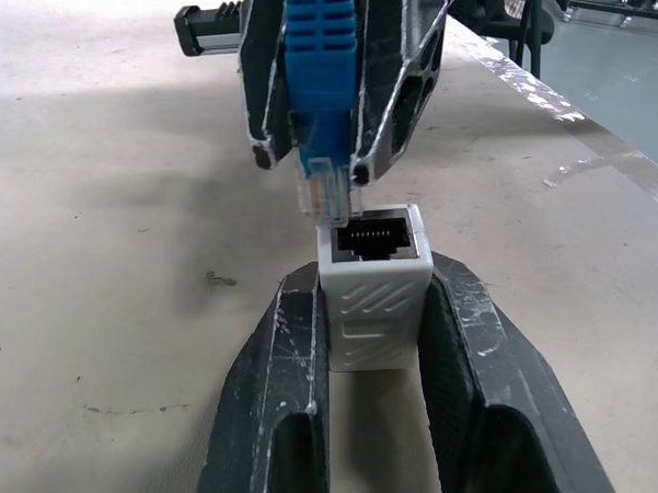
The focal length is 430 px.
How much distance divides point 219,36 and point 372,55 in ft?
0.252

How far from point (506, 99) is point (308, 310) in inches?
6.76

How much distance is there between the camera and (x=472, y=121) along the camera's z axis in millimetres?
179

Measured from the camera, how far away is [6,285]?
104mm

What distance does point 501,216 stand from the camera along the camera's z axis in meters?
0.133

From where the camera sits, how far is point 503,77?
0.712 feet

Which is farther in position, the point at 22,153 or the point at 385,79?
the point at 22,153

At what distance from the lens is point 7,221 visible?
0.394 ft

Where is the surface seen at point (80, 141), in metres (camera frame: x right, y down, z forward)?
(-0.087, -0.037, 0.151)

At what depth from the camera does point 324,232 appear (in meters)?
0.083

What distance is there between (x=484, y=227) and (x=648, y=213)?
0.060 m

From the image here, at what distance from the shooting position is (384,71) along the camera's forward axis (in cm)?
6.8

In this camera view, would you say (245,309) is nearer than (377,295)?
No

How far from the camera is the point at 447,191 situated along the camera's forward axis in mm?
141

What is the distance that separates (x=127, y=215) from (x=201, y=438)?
7.2 cm

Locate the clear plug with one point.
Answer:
(326, 192)

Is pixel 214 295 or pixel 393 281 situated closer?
pixel 393 281

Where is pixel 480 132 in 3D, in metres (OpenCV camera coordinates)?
(0.061, -0.046, 0.173)

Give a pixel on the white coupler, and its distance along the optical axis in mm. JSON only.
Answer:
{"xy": [372, 302], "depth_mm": 80}
